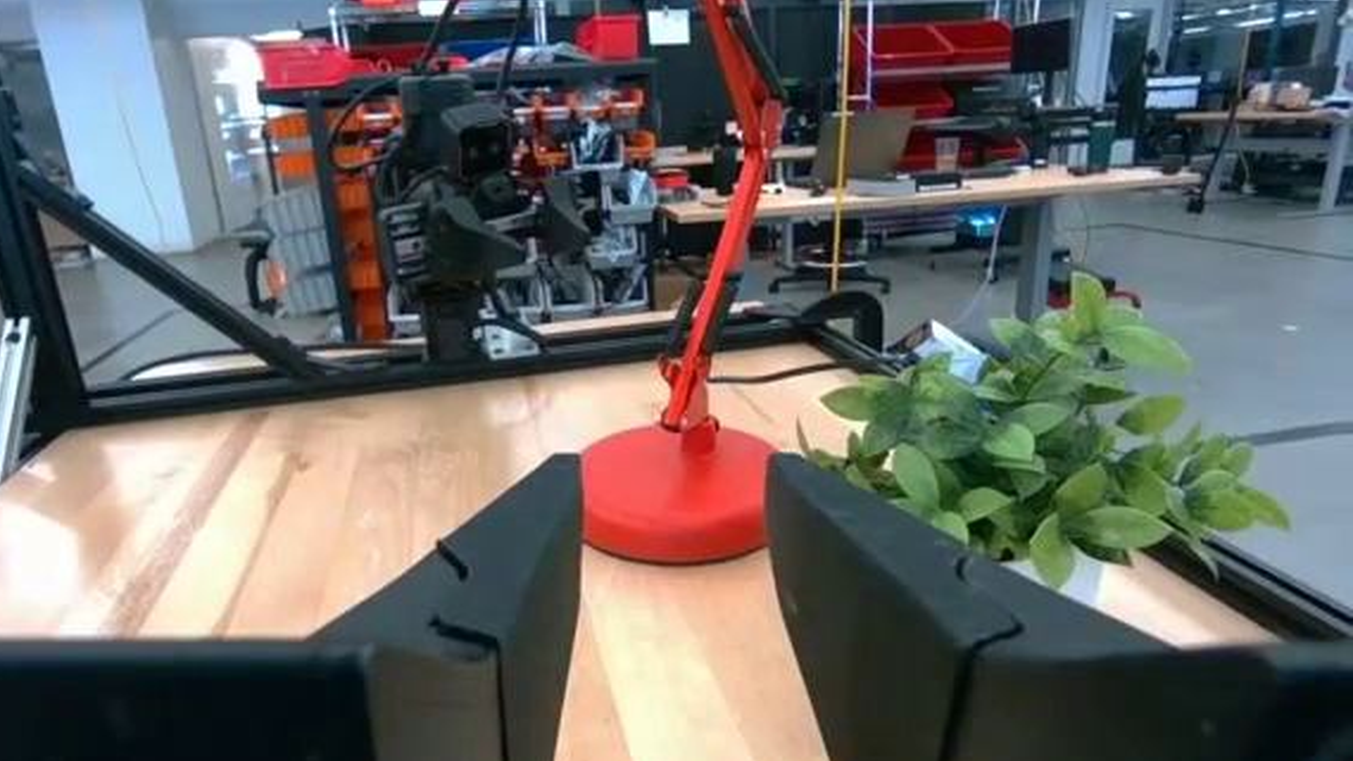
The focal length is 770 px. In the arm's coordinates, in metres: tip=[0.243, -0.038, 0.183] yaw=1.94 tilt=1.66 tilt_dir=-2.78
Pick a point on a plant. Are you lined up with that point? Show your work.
Plant: at (1011, 469)
Spot straight below the gripper: below the image
Gap right in the image ≈ 0.136 m
Gap up in the image ≈ 0.158 m
Image right, in the arm's axes = (cos(yaw), sin(yaw)) = (cos(1.94), sin(1.94)) = (-0.361, 0.933)
Image up, in the arm's axes = (-sin(yaw), cos(yaw)) = (-0.933, -0.361)
Move = gap right × image right + gap up × image up = 0.136 × (-0.361, 0.933) + 0.158 × (-0.933, -0.361) = (-0.197, 0.070) m
Target = tip + move = (0.243, -0.038) + (-0.197, 0.070) = (0.046, 0.032) m
Distance to move = √((-0.197)² + 0.070²) = 0.209 m
Lined up (within 0.02 m)? 0.209 ≥ 0.02, so no
